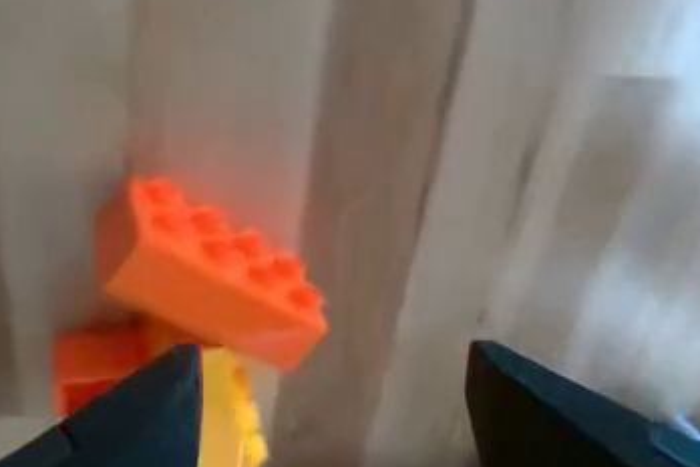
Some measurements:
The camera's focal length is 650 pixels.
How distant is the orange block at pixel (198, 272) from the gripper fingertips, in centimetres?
It measures 6.2 cm.
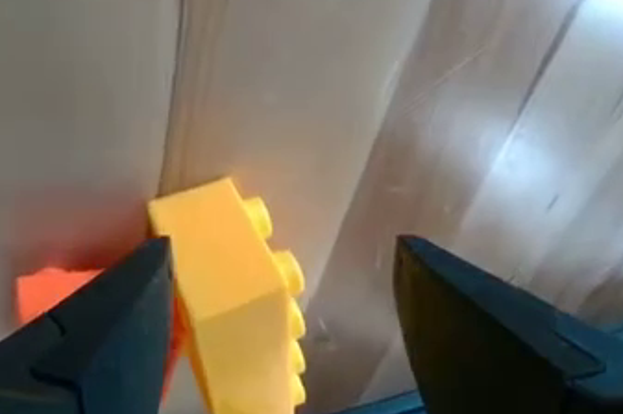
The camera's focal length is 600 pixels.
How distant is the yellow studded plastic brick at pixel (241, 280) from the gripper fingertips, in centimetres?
It measures 1.1 cm.
